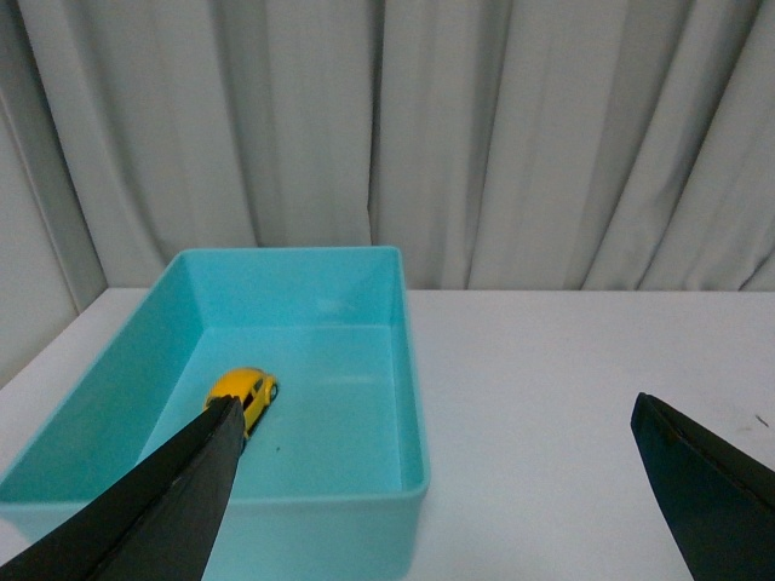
To reach the small glossy yellow beetle toy, the hand has to go left.
Relative to the end effector, the turquoise plastic bin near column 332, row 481 falls on the left.
Relative to the camera, the small glossy yellow beetle toy sits at a depth of 41 cm.
The approach-axis offset between the TCP and the turquoise plastic bin is 18 cm.
